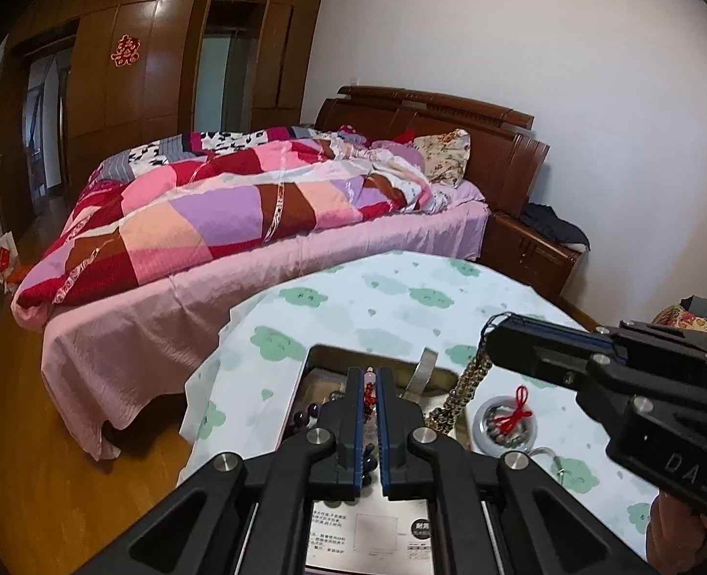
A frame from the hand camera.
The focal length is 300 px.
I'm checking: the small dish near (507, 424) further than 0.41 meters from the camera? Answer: No
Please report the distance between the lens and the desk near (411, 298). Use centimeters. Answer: 43.9 centimeters
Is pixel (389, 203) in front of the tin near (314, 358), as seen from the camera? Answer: No
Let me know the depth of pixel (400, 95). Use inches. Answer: 75.4 inches
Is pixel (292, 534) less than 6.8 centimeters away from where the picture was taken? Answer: Yes
